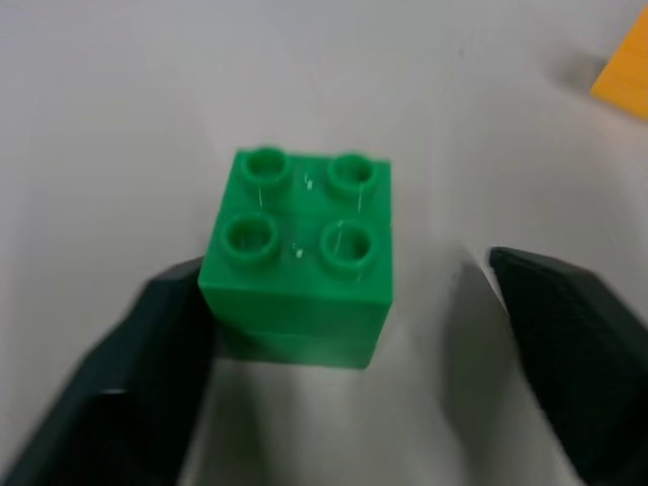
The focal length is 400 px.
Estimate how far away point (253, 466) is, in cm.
7.9
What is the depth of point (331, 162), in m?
0.07
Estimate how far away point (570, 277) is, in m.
0.07
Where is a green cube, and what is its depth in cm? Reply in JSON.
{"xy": [296, 278], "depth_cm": 6.7}
